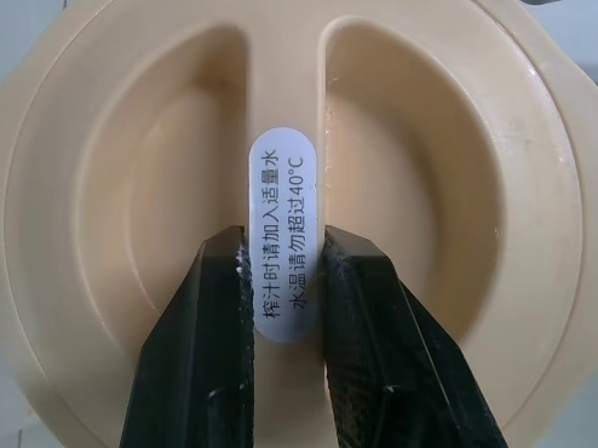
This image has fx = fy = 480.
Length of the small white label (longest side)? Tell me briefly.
It measures roughly 0.041 m.
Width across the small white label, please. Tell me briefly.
Approximately 0.013 m.
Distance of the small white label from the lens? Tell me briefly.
Looks like 0.092 m.
